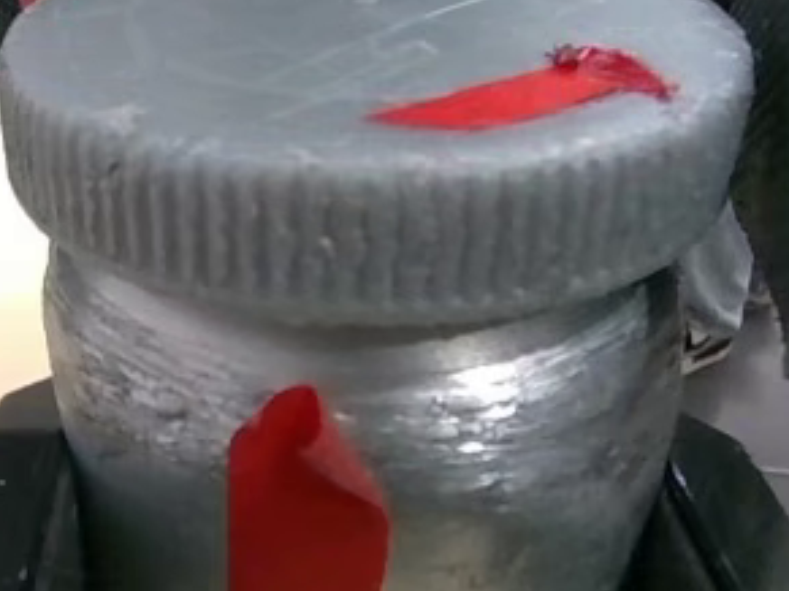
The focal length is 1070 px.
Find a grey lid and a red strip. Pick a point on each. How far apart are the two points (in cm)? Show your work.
Grey lid: at (193, 88), depth: about 6.3 cm
Red strip: at (310, 527), depth: about 6.3 cm
Gap in the image plane: about 2.7 cm
Depth gap = 6.3 - 6.3 = 0.0 cm
Total distance = sqrt(gap in the image plane^2 + depth gap^2) = sqrt(2.7^2 + 0.0^2) = 2.7 cm
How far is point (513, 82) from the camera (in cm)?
6.2
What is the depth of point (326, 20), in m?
0.071
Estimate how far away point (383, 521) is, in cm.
6.2
